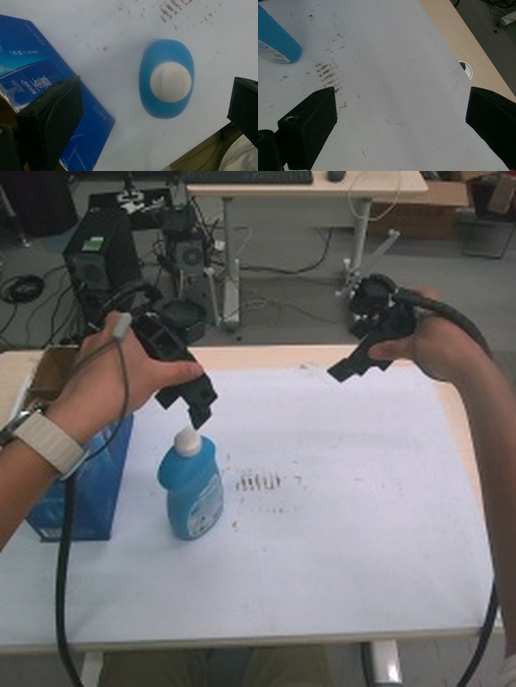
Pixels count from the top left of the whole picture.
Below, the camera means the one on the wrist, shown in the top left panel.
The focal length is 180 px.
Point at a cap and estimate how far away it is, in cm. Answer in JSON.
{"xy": [170, 82], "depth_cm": 13.8}
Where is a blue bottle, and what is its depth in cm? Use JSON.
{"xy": [156, 109], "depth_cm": 16.9}
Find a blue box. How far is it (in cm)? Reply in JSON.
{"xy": [16, 72], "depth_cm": 20.7}
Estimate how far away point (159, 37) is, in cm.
32.1
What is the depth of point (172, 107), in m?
0.160
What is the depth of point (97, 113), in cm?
30.9
